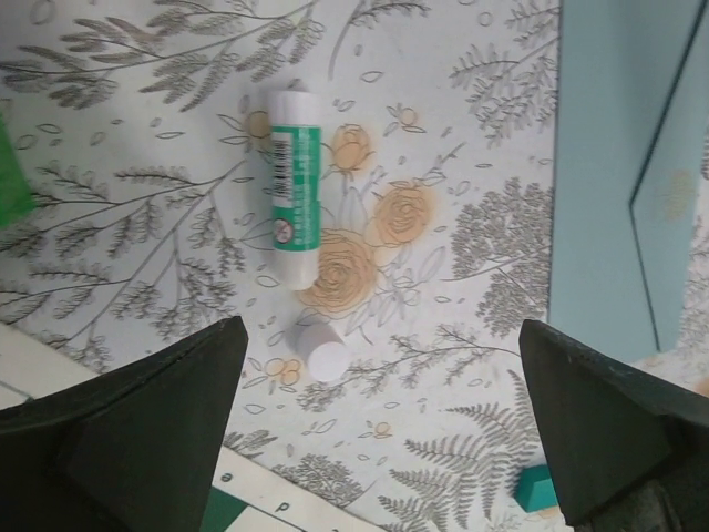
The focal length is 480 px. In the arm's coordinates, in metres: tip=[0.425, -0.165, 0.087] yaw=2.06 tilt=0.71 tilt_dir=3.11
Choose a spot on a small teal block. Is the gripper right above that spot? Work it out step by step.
Small teal block: pixel (534, 495)
Where the gripper would land: (316, 271)
Error right in the picture: about 0.135 m
Error up in the picture: about -0.161 m
Picture right, in the arm's axes = (cos(yaw), sin(yaw)) = (cos(2.06), sin(2.06)) = (-0.470, 0.883)
Picture up, in the arm's axes = (-sin(yaw), cos(yaw)) = (-0.883, -0.470)
Move = error right * picture right + error up * picture up = 0.135 * (-0.470, 0.883) + (-0.161) * (-0.883, -0.470) = (0.079, 0.195) m
Goal = tip + move = (0.425, -0.165) + (0.079, 0.195) = (0.504, 0.030) m
Length of the move = sqrt(0.079^2 + 0.195^2) = 0.210 m
Lined up (within 0.02 m)? 0.210 >= 0.02, so no
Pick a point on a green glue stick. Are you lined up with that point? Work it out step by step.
Green glue stick: pixel (294, 105)
Where the gripper would land: (316, 271)
Error right in the picture: about -0.012 m
Error up in the picture: about 0.070 m
Picture right, in the arm's axes = (cos(yaw), sin(yaw)) = (cos(2.06), sin(2.06)) = (-0.470, 0.883)
Picture up, in the arm's axes = (-sin(yaw), cos(yaw)) = (-0.883, -0.470)
Move = error right * picture right + error up * picture up = -0.012 * (-0.470, 0.883) + 0.070 * (-0.883, -0.470) = (-0.056, -0.043) m
Goal = tip + move = (0.425, -0.165) + (-0.056, -0.043) = (0.369, -0.208) m
Length of the move = sqrt((-0.056)^2 + (-0.043)^2) = 0.071 m
Lined up (within 0.02 m)? 0.071 >= 0.02, so no
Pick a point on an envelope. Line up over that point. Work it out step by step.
Envelope: pixel (639, 44)
Where the gripper would land: (316, 271)
Error right in the picture: about 0.173 m
Error up in the picture: about 0.106 m
Picture right, in the arm's axes = (cos(yaw), sin(yaw)) = (cos(2.06), sin(2.06)) = (-0.470, 0.883)
Picture up, in the arm's axes = (-sin(yaw), cos(yaw)) = (-0.883, -0.470)
Move = error right * picture right + error up * picture up = 0.173 * (-0.470, 0.883) + 0.106 * (-0.883, -0.470) = (-0.175, 0.103) m
Goal = tip + move = (0.425, -0.165) + (-0.175, 0.103) = (0.250, -0.062) m
Length of the move = sqrt((-0.175)^2 + 0.103^2) = 0.203 m
Lined up before the move (within 0.02 m)? 0.203 >= 0.02, so no
